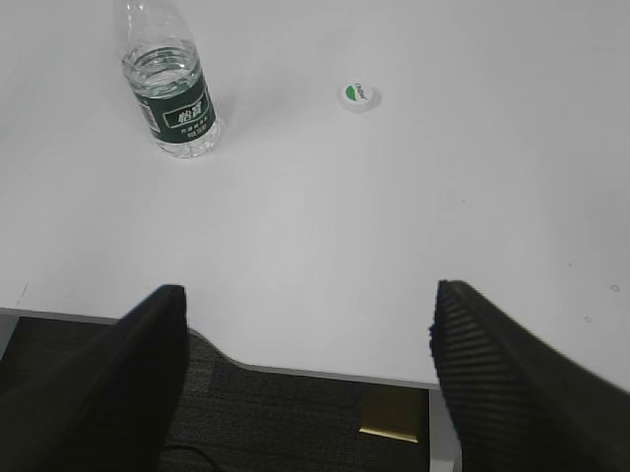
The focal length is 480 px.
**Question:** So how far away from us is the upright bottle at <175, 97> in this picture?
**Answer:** 37.9 centimetres

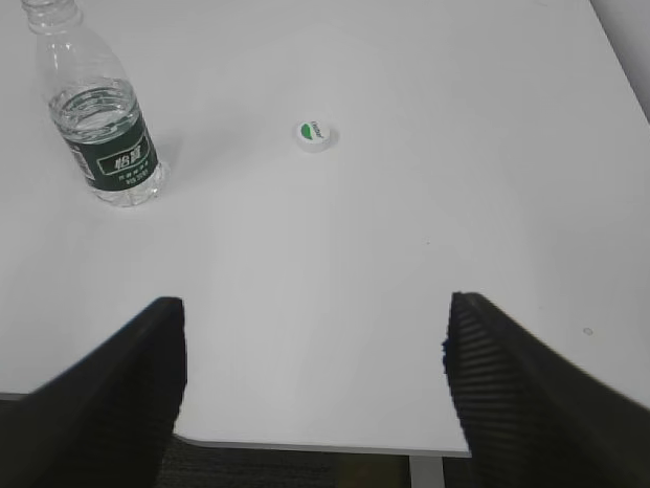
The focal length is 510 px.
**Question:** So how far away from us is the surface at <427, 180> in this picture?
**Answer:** 44.4 centimetres

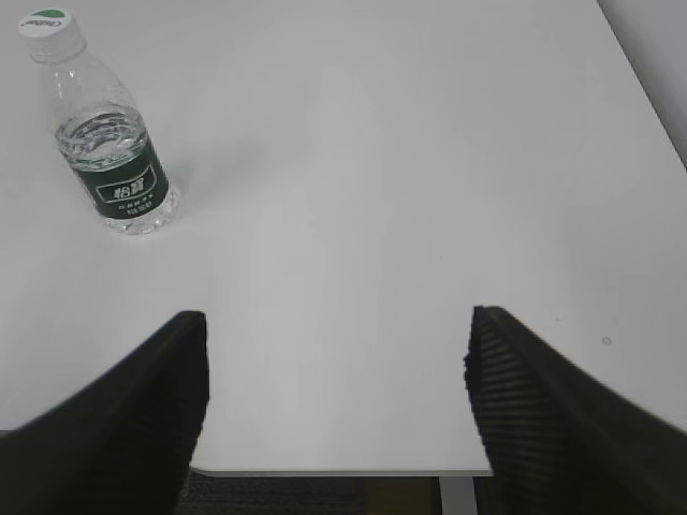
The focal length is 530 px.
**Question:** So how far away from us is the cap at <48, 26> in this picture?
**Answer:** 30.8 centimetres

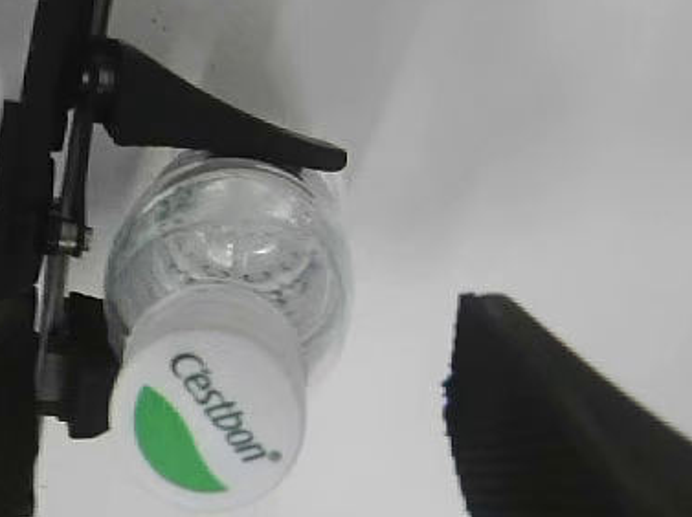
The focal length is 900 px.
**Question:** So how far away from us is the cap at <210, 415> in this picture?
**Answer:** 14.4 centimetres

